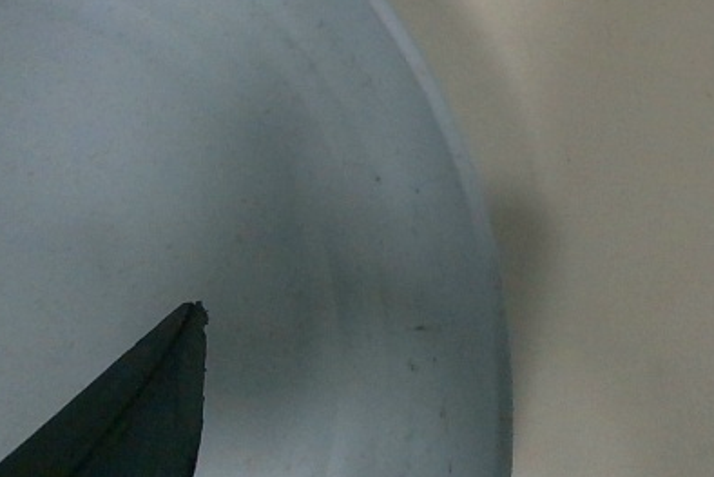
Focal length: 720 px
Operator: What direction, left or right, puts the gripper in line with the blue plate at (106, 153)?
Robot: Left, as far as I can tell.
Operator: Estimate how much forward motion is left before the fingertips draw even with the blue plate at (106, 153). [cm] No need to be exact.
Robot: About 5 cm along the axis.
